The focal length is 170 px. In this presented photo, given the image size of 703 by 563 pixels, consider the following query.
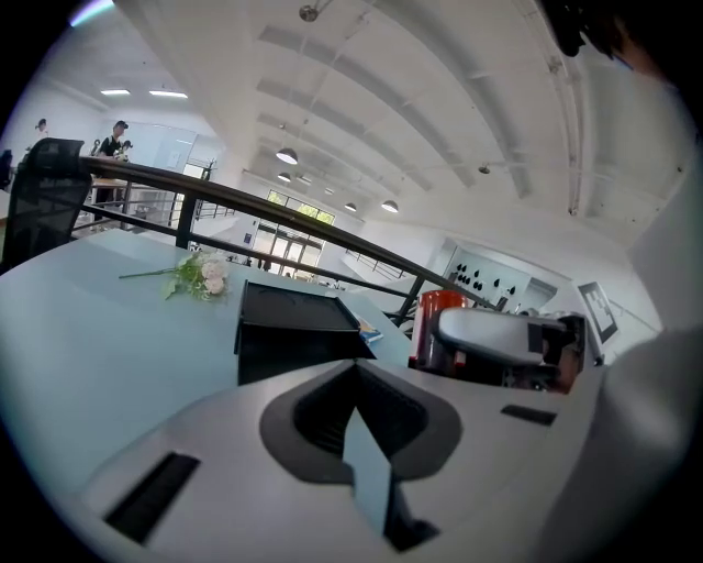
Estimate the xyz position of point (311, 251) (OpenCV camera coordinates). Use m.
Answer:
(-1.596, -1.141, 6.336)

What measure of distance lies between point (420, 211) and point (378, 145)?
2.46 metres

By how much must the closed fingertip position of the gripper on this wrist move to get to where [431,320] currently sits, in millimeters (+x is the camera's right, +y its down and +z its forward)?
(51, -23, 5)

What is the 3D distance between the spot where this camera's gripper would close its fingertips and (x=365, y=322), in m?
0.43

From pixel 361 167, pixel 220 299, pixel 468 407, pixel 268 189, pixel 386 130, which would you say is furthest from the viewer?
pixel 268 189

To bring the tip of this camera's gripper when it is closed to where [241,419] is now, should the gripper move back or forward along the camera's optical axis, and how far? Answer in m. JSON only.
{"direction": "back", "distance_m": 0.069}

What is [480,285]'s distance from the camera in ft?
15.40

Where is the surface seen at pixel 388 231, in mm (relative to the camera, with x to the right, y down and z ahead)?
(1345, -1821, 5952)

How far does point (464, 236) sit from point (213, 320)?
5.00m

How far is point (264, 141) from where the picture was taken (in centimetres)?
383.6

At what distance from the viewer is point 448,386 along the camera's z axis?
0.198 ft

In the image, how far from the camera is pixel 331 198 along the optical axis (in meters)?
6.21

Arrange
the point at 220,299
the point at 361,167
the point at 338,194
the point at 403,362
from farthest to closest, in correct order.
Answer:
the point at 338,194 → the point at 361,167 → the point at 403,362 → the point at 220,299

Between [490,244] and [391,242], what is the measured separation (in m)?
3.20

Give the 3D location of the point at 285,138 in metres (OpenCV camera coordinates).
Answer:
(-1.929, -4.102, 3.705)

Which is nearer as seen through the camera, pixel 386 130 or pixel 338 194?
pixel 386 130

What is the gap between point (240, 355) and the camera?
17.7cm

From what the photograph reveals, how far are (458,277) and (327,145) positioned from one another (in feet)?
19.82

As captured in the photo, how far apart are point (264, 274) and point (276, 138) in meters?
5.51

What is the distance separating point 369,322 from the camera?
0.58 m

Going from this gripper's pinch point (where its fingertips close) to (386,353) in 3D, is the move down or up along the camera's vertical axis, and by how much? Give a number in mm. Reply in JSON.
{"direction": "down", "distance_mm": 150}

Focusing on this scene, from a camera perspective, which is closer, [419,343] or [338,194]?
[419,343]

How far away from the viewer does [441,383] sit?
6.5cm

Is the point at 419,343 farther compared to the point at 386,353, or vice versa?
the point at 386,353

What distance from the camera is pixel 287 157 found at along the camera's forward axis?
2.96 meters

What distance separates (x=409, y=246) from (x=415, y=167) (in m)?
2.43

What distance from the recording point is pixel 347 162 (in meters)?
4.43
